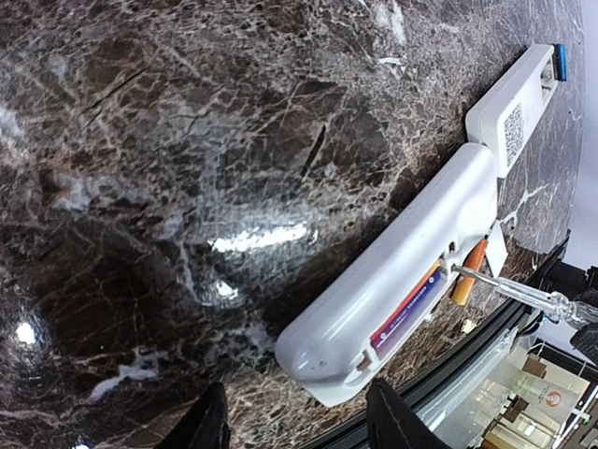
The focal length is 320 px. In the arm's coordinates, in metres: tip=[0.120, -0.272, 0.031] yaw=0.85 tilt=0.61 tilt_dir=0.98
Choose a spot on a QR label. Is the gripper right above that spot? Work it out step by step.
QR label: at (514, 125)
Where the gripper would land: (265, 360)
Error right in the picture: about 0.134 m
Error up in the picture: about 0.083 m
Picture right, in the arm's axes = (cos(yaw), sin(yaw)) = (cos(0.85), sin(0.85)) = (0.660, 0.751)
Picture up, in the arm's axes = (-sin(yaw), cos(yaw)) = (-0.751, 0.660)
Move = error right * picture right + error up * picture up = 0.134 * (0.660, 0.751) + 0.083 * (-0.751, 0.660) = (0.026, 0.155) m
Goal = tip + move = (0.120, -0.272) + (0.026, 0.155) = (0.146, -0.117) m
Length of the move = sqrt(0.026^2 + 0.155^2) = 0.157 m
Lined up (within 0.02 m)? 0.157 >= 0.02, so no
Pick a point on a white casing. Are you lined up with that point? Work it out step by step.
White casing: at (320, 350)
Where the gripper would land: (265, 360)
Error right in the picture: about 0.010 m
Error up in the picture: about 0.014 m
Picture right, in the arm's axes = (cos(yaw), sin(yaw)) = (cos(0.85), sin(0.85)) = (0.660, 0.751)
Picture up, in the arm's axes = (-sin(yaw), cos(yaw)) = (-0.751, 0.660)
Move = error right * picture right + error up * picture up = 0.010 * (0.660, 0.751) + 0.014 * (-0.751, 0.660) = (-0.004, 0.017) m
Goal = tip + move = (0.120, -0.272) + (-0.004, 0.017) = (0.116, -0.255) m
Length of the move = sqrt((-0.004)^2 + 0.017^2) = 0.017 m
Lined up (within 0.02 m)? 0.017 < 0.02, so yes
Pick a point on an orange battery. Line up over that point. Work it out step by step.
Orange battery: at (463, 287)
Where the gripper would land: (265, 360)
Error right in the picture: about 0.131 m
Error up in the picture: about -0.014 m, ignoring height (the point only appears above the landing spot because of the viewpoint)
Picture right, in the arm's axes = (cos(yaw), sin(yaw)) = (cos(0.85), sin(0.85)) = (0.660, 0.751)
Picture up, in the arm's axes = (-sin(yaw), cos(yaw)) = (-0.751, 0.660)
Move = error right * picture right + error up * picture up = 0.131 * (0.660, 0.751) + (-0.014) * (-0.751, 0.660) = (0.097, 0.089) m
Goal = tip + move = (0.120, -0.272) + (0.097, 0.089) = (0.217, -0.183) m
Length of the move = sqrt(0.097^2 + 0.089^2) = 0.132 m
Already lined up (within 0.02 m)? 0.132 >= 0.02, so no
